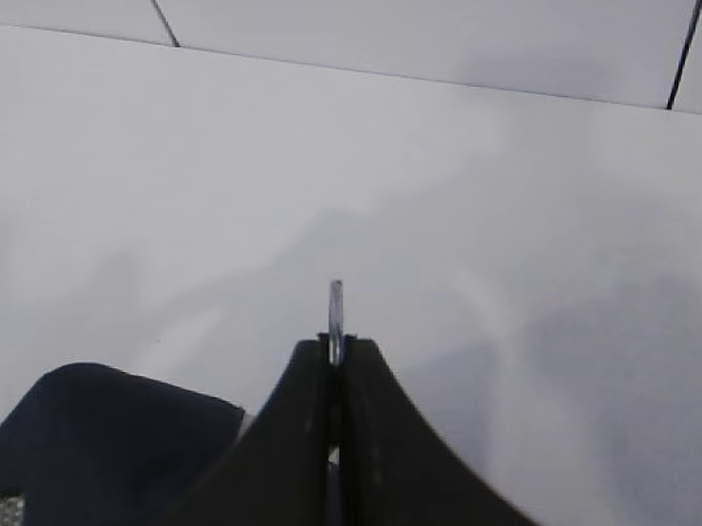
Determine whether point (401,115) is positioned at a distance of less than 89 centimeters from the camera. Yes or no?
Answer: yes
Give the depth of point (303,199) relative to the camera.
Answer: Close to 46.2 centimeters.
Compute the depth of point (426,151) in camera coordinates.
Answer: Estimated at 46.1 centimeters.
